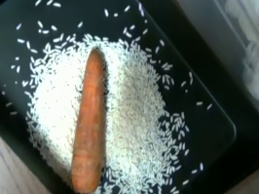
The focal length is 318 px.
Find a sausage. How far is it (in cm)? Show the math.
Position in the image: (89, 121)
Endpoints: (77, 120), (105, 123)
Size in the image = sqrt((105 - 77)^2 + (123 - 120)^2) = 28 px
Actual size: about 2.6 cm
Distance from the camera = focal length * actual size / size in the image = 318 * 2.6 / 28 = 29.5 cm
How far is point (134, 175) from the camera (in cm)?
31.1
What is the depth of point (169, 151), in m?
0.317
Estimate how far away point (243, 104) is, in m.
0.299
